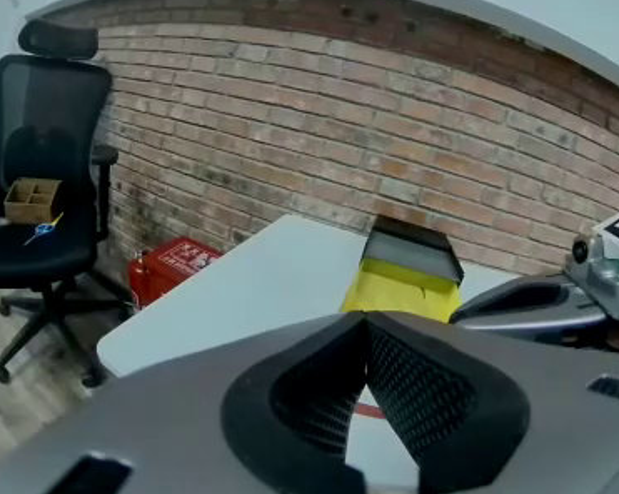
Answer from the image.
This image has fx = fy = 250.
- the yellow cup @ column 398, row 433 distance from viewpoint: can't see any yellow cup
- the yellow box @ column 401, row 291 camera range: 48.0 centimetres
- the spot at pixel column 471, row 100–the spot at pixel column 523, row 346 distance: 71.7 centimetres
